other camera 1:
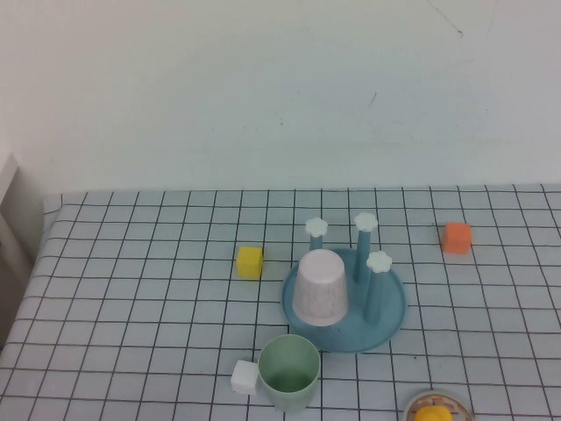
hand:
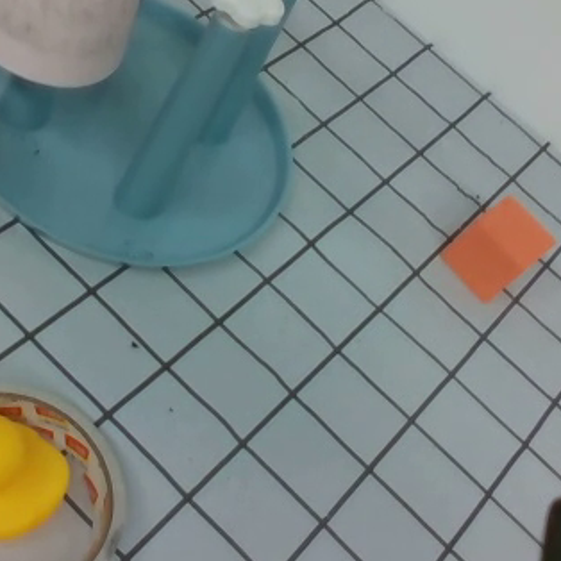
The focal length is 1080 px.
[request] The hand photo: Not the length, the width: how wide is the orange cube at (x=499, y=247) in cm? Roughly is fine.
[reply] 5 cm, roughly.
